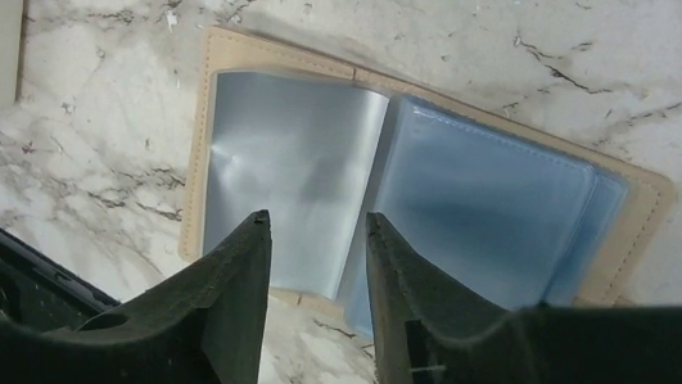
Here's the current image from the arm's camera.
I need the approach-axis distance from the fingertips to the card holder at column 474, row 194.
Roughly 0.011 meters

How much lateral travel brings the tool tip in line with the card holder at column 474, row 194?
0.049 meters right

